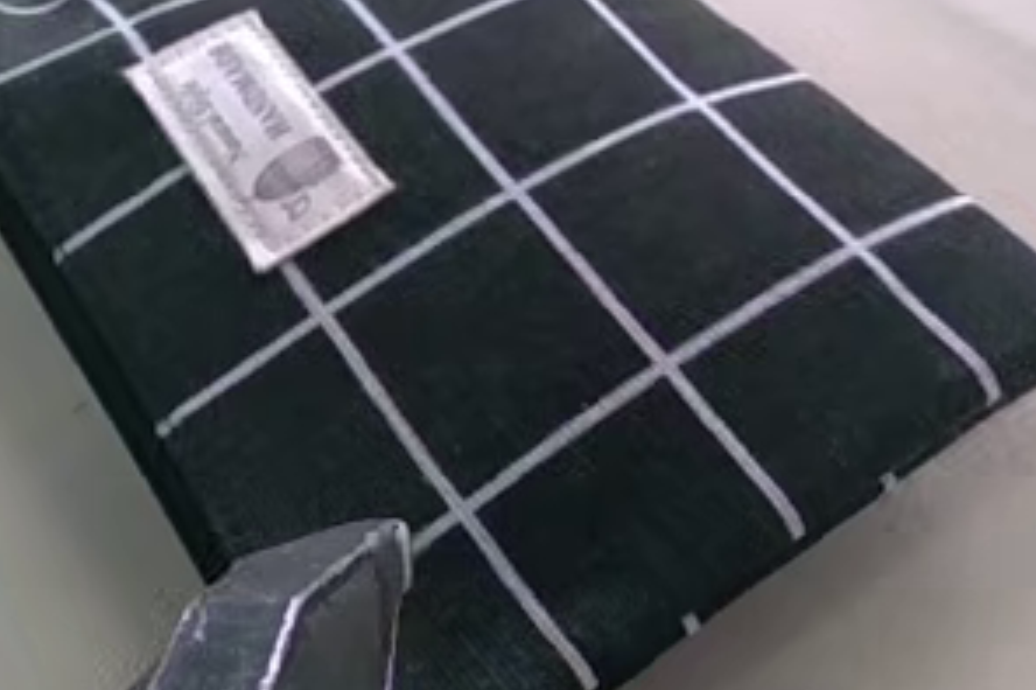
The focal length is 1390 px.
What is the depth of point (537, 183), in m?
0.205
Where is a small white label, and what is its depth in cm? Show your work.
Position in the image: (253, 131)
Endpoints: (196, 173), (315, 94)
Size in the image = sqrt((315 - 196)^2 + (173 - 94)^2) = 143 px
True size ≈ 2.3 cm
Depth = focal length * true size / size in the image = 1390 * 2.3 / 143 = 22.4 cm
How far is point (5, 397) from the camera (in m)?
0.223
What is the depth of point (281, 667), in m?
0.072
